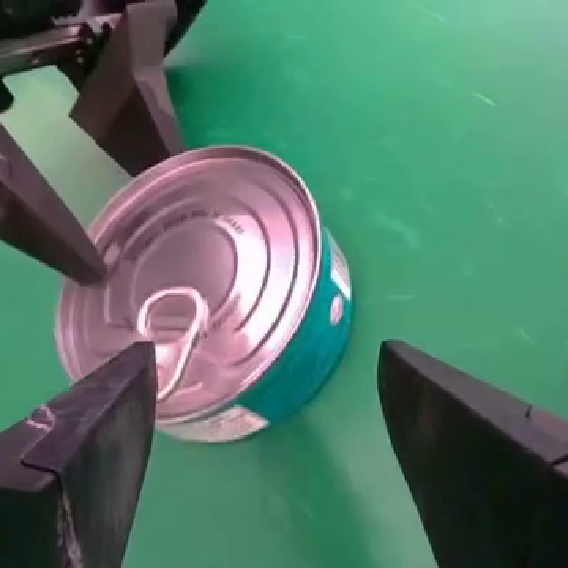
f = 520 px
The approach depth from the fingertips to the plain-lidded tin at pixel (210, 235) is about 1.9 inches.
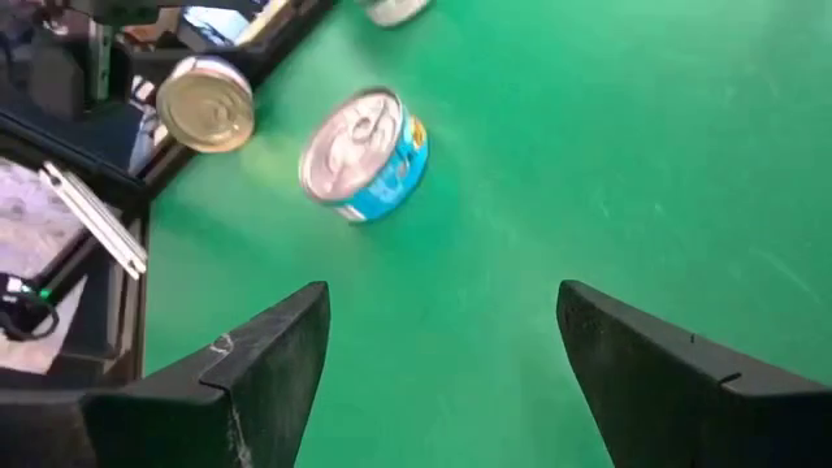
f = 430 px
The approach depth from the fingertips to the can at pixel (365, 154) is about 6.2 inches.
